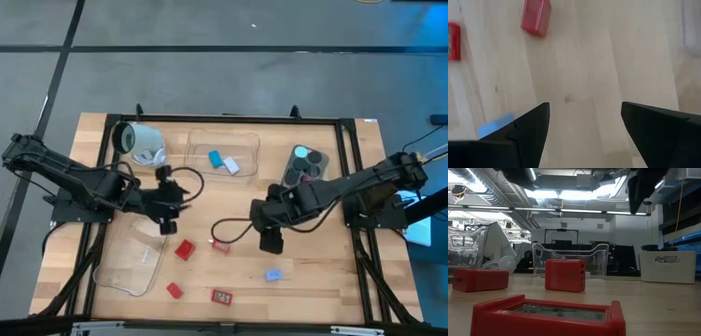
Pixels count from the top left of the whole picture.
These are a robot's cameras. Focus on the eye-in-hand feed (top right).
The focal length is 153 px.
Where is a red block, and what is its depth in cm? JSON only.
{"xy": [536, 16], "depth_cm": 20.9}
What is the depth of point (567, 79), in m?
0.257
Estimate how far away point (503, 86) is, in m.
0.260
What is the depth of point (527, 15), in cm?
20.9
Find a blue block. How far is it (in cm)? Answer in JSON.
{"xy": [495, 126], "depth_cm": 20.8}
